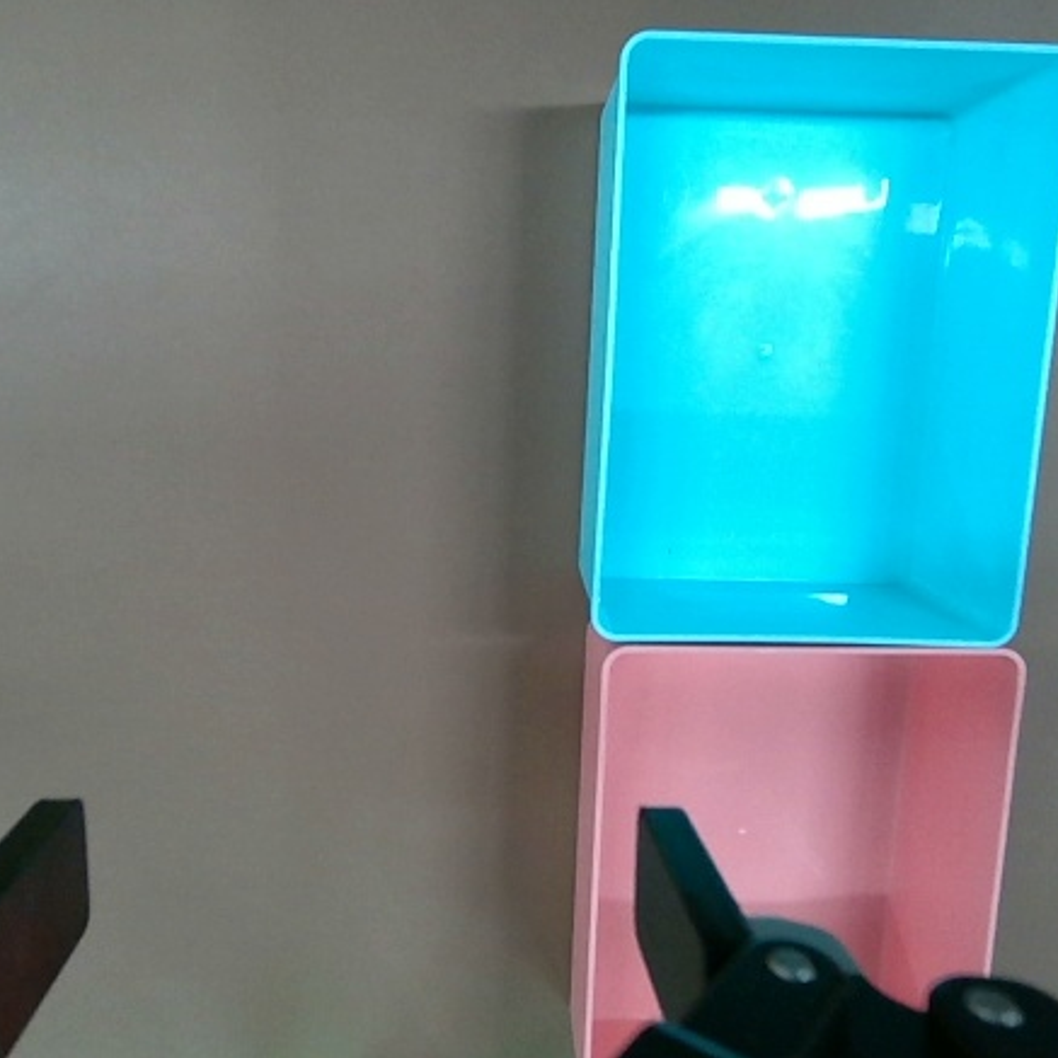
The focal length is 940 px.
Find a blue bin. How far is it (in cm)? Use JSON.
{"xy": [831, 214], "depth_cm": 58.2}
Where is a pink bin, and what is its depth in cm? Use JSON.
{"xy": [843, 775], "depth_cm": 63.3}
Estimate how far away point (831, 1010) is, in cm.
9.8
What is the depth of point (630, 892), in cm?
64.4
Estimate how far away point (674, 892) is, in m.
0.12
